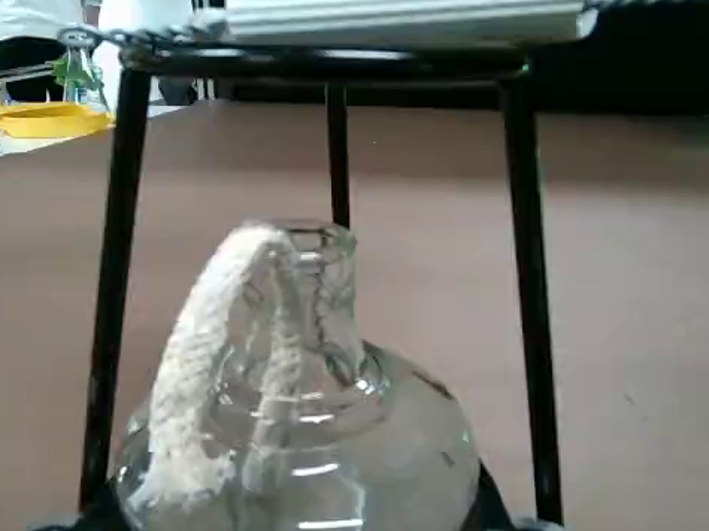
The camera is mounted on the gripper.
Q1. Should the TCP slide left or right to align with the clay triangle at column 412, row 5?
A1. I'd say right.

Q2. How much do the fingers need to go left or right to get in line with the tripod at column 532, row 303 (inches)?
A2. Something like 2 inches to the right.

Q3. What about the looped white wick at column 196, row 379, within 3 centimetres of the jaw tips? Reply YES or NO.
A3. NO.

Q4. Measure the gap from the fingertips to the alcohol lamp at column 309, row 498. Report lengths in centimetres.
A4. 5 centimetres, roughly.

